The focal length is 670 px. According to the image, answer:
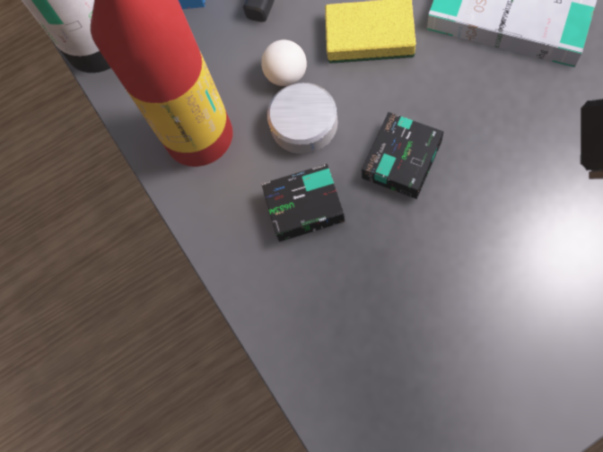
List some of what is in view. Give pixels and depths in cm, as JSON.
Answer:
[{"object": "sponge", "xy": [370, 30], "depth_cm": 84.5}, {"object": "ball", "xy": [284, 63], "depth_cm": 81.5}, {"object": "can", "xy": [302, 117], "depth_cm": 80.5}, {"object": "box", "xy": [302, 203], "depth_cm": 77.4}]

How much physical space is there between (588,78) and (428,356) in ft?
1.33

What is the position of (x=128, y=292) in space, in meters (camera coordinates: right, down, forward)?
(-0.368, 0.142, 1.437)

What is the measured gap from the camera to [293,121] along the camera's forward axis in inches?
31.69

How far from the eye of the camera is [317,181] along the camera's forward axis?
78.2 centimetres

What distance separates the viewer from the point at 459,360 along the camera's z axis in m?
0.72

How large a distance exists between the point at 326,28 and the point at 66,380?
934mm

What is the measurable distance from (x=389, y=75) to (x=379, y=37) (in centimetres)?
5.0

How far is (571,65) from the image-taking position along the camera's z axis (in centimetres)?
82.6

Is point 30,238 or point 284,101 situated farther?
point 30,238

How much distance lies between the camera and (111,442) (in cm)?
133.4

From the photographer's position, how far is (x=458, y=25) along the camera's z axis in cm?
83.8

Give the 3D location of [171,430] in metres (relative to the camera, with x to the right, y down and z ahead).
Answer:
(-0.256, 0.404, 1.329)

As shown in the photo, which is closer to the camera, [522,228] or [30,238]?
[522,228]

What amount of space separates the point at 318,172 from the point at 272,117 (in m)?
0.09

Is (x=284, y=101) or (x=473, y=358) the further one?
(x=284, y=101)

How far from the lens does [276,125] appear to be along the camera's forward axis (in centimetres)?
80.6

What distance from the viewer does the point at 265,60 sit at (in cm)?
82.5
